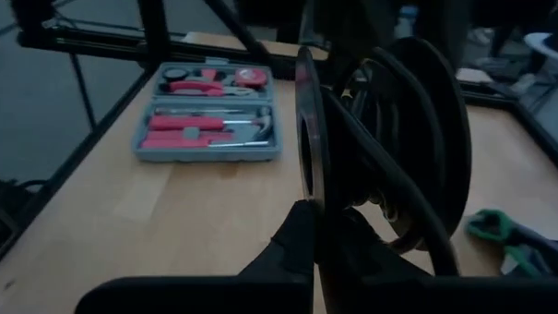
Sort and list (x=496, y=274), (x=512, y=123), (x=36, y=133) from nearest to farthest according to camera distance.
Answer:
1. (x=496, y=274)
2. (x=512, y=123)
3. (x=36, y=133)

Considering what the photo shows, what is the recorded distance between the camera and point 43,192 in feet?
1.167

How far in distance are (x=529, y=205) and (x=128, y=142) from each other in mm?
587

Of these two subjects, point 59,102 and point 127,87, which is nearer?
point 127,87

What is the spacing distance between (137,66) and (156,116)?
228mm

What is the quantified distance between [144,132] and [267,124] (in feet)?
0.574

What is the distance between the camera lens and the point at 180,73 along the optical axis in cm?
55.2

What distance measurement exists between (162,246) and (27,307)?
119 mm

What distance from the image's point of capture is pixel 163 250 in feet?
1.040

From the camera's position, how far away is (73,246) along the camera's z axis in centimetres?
31.1

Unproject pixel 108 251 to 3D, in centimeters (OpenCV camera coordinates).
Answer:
(-17.7, 9.8, 31.0)

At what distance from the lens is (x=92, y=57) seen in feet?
2.011

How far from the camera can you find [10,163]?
1.380m

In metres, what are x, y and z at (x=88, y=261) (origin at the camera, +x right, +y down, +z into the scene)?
(-0.191, 0.105, 0.300)

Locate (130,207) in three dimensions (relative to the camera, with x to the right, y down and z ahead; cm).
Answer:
(-17.4, 5.9, 35.3)

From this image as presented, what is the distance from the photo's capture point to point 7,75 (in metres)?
1.895

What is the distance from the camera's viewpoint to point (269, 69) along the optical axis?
58.7cm

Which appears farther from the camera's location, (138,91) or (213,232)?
(138,91)

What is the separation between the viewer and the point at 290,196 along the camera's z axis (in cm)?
39.0

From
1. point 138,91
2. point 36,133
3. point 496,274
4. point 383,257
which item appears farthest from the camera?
point 36,133

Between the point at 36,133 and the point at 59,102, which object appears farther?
the point at 59,102

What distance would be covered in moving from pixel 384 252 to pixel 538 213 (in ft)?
1.604

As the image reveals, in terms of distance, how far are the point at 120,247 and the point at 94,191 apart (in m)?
0.092
